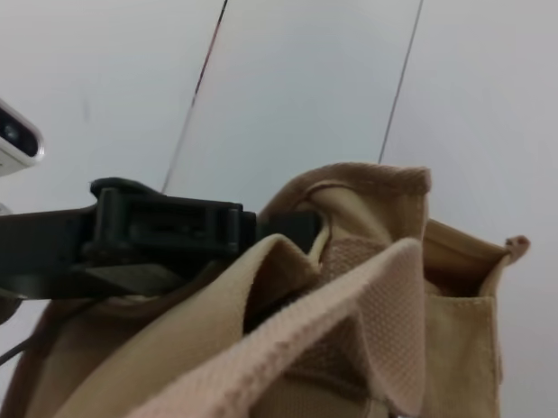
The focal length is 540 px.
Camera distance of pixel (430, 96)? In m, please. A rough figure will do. about 0.66 meters
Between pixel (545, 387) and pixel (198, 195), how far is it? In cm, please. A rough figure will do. about 56 centimeters
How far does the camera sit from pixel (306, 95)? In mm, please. about 789 millimeters
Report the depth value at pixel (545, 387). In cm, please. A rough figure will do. about 48 centimeters
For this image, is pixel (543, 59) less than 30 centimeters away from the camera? no
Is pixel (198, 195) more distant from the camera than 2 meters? no
